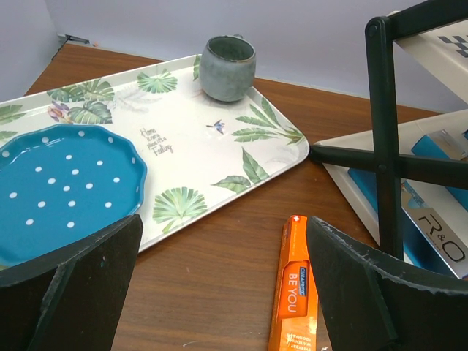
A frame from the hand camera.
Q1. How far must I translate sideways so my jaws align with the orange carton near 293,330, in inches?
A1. Right 2.5 inches

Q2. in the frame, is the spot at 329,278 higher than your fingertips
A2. No

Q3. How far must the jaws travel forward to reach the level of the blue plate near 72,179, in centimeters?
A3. 15.4 centimeters

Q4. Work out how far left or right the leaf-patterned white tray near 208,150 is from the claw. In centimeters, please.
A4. Left 3.6 centimeters

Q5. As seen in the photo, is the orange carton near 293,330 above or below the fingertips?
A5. Below

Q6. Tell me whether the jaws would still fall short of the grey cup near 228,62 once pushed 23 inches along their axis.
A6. No

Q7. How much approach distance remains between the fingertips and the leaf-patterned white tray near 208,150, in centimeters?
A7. 24.0 centimeters

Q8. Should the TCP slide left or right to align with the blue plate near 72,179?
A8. Left

